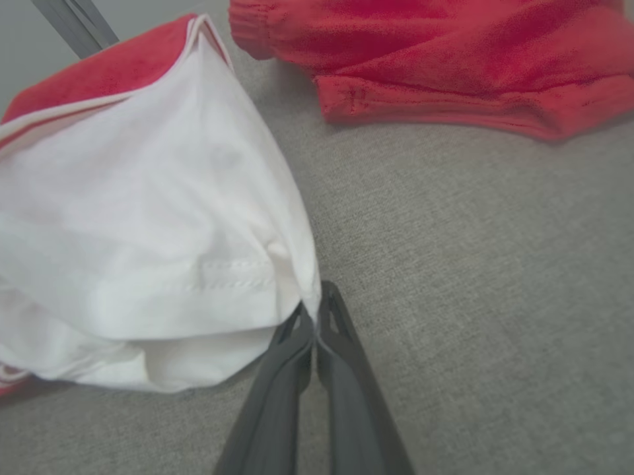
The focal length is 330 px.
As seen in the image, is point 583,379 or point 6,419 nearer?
point 583,379

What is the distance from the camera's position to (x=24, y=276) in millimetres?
86

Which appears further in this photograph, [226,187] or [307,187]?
[307,187]

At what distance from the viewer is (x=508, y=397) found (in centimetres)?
8.6

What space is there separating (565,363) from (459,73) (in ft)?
0.322

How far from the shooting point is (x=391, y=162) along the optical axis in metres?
0.128

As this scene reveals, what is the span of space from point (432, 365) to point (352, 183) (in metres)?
0.069

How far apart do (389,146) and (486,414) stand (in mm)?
96

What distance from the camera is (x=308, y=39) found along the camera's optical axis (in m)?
0.118

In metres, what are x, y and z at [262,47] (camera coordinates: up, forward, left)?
(0.075, 0.128, 0.022)

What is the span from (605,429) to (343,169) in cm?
11.0

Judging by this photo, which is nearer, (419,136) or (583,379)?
(583,379)

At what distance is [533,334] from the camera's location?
9.1 centimetres

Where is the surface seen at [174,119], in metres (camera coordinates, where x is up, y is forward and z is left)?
(0.038, 0.104, 0.046)

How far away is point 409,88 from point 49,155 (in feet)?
0.418

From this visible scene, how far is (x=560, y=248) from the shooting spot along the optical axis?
10.0cm

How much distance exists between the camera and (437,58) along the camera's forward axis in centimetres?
11.5

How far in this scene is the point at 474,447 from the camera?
8.3 cm

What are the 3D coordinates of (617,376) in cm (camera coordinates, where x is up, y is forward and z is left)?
(-3.7, 8.5, -8.0)

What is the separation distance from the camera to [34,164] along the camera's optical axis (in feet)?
0.325
